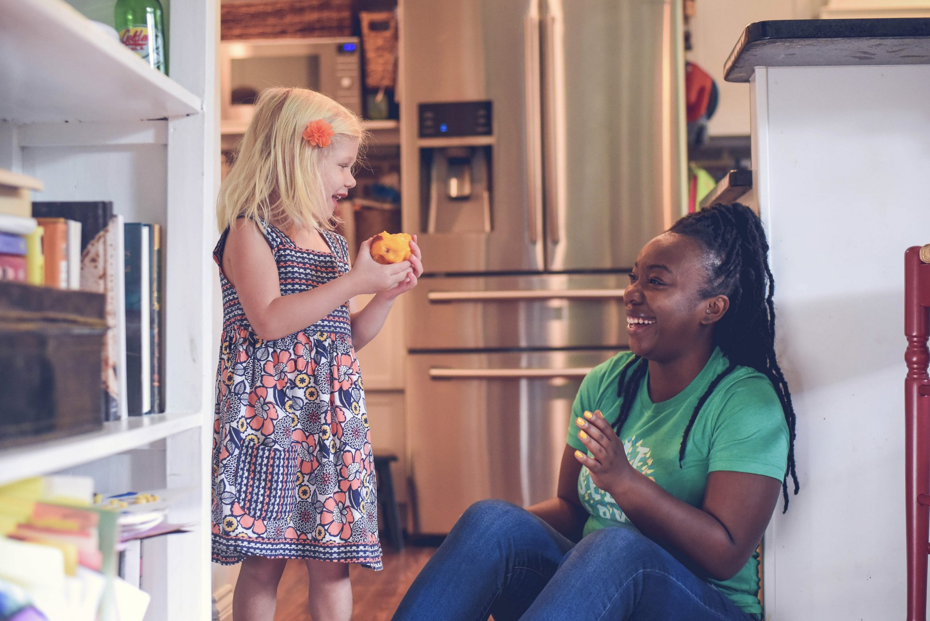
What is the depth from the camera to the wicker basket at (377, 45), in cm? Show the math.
Edges: (377, 11), (383, 88)
True size across the line of sight ≈ 30.0 cm
Apparent size = sqrt((383 - 377)^2 + (88 - 11)^2) = 77 px
Focal length ≈ 770 px
Depth = focal length * true size / apparent size = 770 * 30.0 / 77 = 300.0 cm
